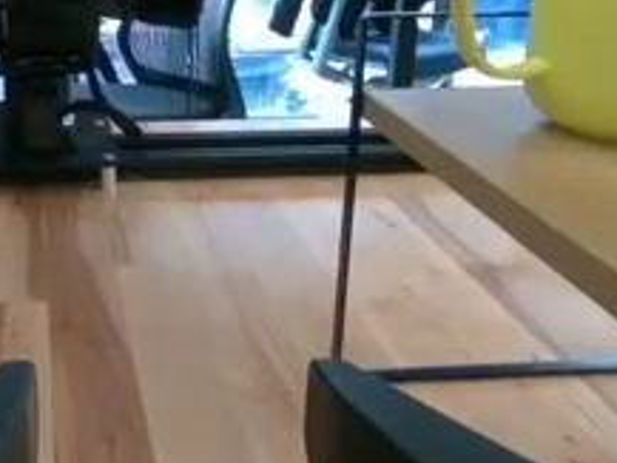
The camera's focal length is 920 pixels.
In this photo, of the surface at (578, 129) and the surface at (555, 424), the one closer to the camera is the surface at (578, 129).
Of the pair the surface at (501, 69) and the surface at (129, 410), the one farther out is the surface at (129, 410).
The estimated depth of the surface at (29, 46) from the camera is 69.1 cm.
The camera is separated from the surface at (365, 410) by 9.3 cm.
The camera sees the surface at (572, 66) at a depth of 36.6 cm.
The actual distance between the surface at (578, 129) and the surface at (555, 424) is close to 16.5 cm.
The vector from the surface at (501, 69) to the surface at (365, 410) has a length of 29.5 cm.
